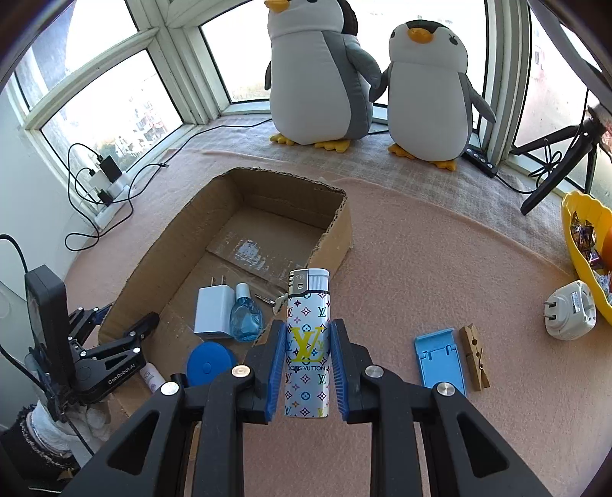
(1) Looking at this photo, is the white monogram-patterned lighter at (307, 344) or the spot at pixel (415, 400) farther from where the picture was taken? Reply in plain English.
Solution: It's the white monogram-patterned lighter at (307, 344).
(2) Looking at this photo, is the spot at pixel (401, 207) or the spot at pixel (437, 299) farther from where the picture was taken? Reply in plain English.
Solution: It's the spot at pixel (401, 207).
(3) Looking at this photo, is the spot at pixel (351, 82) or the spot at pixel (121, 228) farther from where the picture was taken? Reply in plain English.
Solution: It's the spot at pixel (121, 228).
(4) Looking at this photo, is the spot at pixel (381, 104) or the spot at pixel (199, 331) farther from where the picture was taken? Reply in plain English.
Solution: It's the spot at pixel (381, 104).
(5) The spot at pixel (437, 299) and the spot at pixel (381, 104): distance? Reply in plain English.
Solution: The distance is about 37.3 cm.
